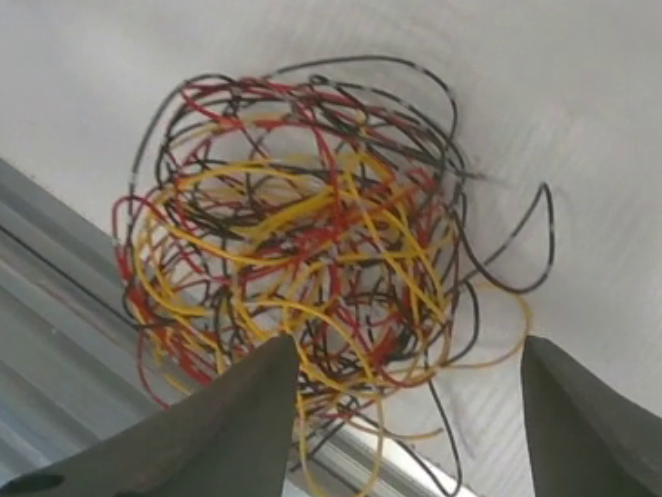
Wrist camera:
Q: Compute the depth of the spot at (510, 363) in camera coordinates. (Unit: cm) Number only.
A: 25.5
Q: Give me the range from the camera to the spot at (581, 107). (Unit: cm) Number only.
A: 24.3
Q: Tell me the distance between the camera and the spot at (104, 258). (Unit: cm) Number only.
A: 31.4
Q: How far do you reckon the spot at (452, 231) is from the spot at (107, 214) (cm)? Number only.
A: 15.0
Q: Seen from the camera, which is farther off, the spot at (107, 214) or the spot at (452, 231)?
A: spot at (107, 214)
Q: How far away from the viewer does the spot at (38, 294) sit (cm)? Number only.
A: 32.6
